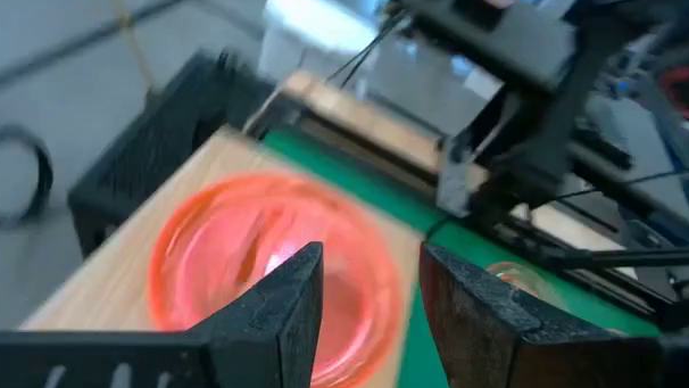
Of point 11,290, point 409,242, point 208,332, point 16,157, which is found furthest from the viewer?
point 16,157

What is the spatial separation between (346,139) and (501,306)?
1.611ft

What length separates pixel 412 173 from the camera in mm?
561

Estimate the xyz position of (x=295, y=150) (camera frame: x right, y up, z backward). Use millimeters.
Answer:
(-67, 58, -498)

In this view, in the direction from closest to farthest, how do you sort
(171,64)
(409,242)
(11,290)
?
(409,242)
(11,290)
(171,64)

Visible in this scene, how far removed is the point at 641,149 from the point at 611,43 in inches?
16.96

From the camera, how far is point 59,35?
1.411m

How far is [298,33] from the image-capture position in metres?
1.249

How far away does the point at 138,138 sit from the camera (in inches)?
27.75

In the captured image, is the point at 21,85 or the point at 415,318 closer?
the point at 415,318

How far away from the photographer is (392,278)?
9.70 inches

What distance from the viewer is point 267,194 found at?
24.0 centimetres

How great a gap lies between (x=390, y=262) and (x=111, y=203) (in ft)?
1.833

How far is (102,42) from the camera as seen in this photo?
1.476 m

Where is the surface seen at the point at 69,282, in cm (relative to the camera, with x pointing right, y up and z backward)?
(-13.6, -4.4, -17.9)

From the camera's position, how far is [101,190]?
2.031 ft

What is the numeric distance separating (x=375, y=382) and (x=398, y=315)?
4.8cm

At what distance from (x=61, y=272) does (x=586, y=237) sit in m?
1.212

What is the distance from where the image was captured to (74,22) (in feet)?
4.872

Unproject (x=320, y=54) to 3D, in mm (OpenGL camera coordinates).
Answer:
(-85, 483, -1276)

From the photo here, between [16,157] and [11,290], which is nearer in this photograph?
[11,290]

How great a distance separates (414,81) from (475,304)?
2.511 m

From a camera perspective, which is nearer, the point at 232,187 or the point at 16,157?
the point at 232,187
